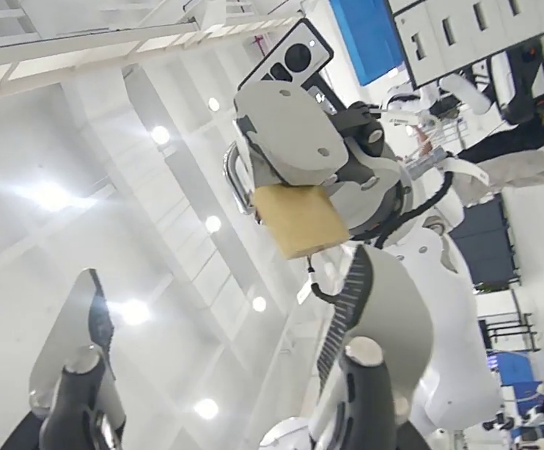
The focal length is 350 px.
Prompt: What's the difference between how far the surface at (272, 285) is and how far the surface at (53, 227) is from the camera?
Response: Roughly 279 cm

Prompt: distance camera the surface at (188, 12)
Response: Roughly 564 cm

Prompt: Estimate the distance between the camera and the surface at (51, 64).
Response: Roughly 334 cm

Prompt: How much distance separates the camera from the surface at (212, 427)?
Response: Roughly 428 cm

